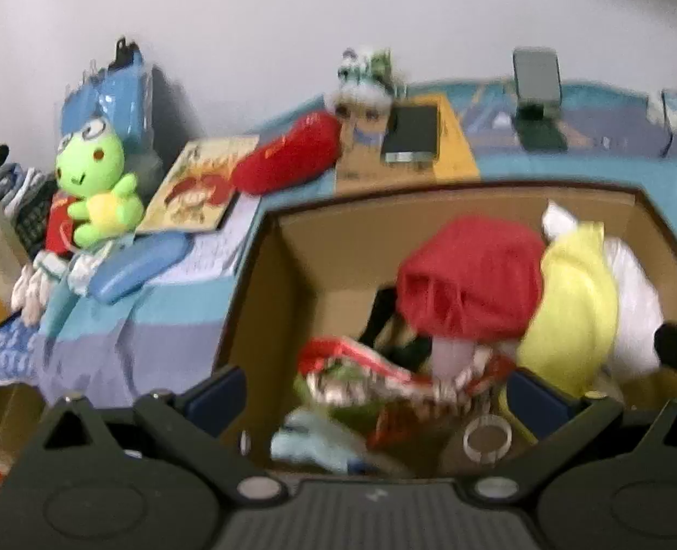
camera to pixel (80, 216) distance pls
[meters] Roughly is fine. 0.52
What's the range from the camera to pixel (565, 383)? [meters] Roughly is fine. 0.20
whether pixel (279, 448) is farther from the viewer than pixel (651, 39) no
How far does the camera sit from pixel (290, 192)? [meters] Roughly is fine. 0.52
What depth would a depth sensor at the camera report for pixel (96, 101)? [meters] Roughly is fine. 0.56
